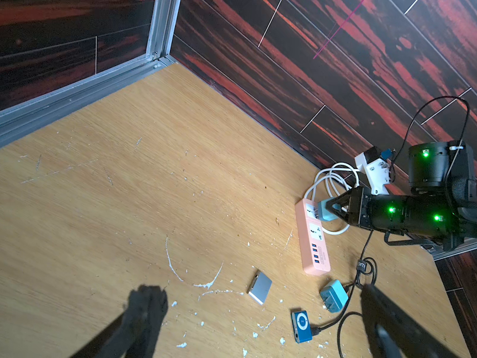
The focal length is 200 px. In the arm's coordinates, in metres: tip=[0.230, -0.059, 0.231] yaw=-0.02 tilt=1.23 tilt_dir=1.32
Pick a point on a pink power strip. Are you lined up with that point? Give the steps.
Pink power strip: pixel (314, 238)
Going straight down, the gripper lands at: (158, 335)
Gap right in the picture ~ 0.260 m
Gap up in the picture ~ 0.163 m
Picture right, in the arm's axes = (cos(yaw), sin(yaw)) = (cos(-0.02), sin(-0.02)) = (1.000, -0.020)
Picture up, in the arm's axes = (-sin(yaw), cos(yaw)) = (0.020, 1.000)
Move = gap right * picture right + gap up * picture up = 0.260 * (1.000, -0.020) + 0.163 * (0.020, 1.000) = (0.263, 0.158) m
Target = tip + move = (0.230, -0.059) + (0.263, 0.158) = (0.493, 0.099) m
Length of the move = sqrt(0.263**2 + 0.158**2) = 0.307 m
Lined up (within 0.02 m)? 0.307 >= 0.02, so no
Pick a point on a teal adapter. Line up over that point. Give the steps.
Teal adapter: pixel (334, 295)
Going straight down, the gripper lands at: (158, 335)
Gap right in the picture ~ 0.292 m
Gap up in the picture ~ 0.065 m
Picture right, in the arm's axes = (cos(yaw), sin(yaw)) = (cos(-0.02), sin(-0.02)) = (1.000, -0.020)
Picture up, in the arm's axes = (-sin(yaw), cos(yaw)) = (0.020, 1.000)
Move = gap right * picture right + gap up * picture up = 0.292 * (1.000, -0.020) + 0.065 * (0.020, 1.000) = (0.293, 0.059) m
Target = tip + move = (0.230, -0.059) + (0.293, 0.059) = (0.523, 0.000) m
Length of the move = sqrt(0.293**2 + 0.059**2) = 0.299 m
Lined up before the move (within 0.02 m)? 0.299 >= 0.02, so no
